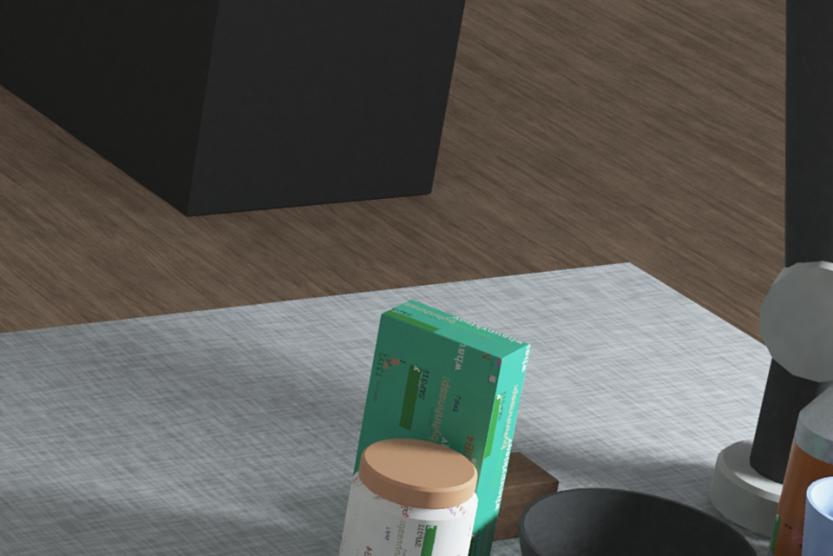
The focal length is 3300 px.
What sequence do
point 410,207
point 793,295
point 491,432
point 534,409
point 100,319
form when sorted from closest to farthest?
point 491,432, point 793,295, point 534,409, point 100,319, point 410,207

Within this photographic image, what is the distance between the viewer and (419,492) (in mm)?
2055

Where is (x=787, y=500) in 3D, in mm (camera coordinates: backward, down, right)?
(-2254, 152, 254)

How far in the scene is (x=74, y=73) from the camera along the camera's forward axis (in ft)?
16.855

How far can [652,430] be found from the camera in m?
2.475

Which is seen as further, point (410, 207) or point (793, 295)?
point (410, 207)

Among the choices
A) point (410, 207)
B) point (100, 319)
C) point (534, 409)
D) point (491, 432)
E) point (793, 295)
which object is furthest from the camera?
point (410, 207)

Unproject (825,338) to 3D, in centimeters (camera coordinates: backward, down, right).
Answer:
(-227.7, 4.2, 28.2)

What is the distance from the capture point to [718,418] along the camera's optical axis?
8.261 feet

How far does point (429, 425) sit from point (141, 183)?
9.574ft

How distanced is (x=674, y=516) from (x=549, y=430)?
25.0cm

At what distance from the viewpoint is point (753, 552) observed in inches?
84.88

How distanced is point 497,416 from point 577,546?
5.50 inches

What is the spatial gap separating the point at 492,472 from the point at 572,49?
12.976 ft

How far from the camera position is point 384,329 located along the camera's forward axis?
2129 mm

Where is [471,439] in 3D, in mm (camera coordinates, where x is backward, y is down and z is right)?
(-2115, 103, 35)

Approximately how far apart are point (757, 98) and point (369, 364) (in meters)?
3.529

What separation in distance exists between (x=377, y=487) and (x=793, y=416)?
1.261ft

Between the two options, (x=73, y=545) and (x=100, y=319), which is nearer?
(x=73, y=545)

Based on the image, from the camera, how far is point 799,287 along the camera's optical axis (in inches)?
89.41

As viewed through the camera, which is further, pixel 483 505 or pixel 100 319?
pixel 100 319

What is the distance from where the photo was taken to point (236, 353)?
8.138ft

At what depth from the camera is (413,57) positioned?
505.1 cm
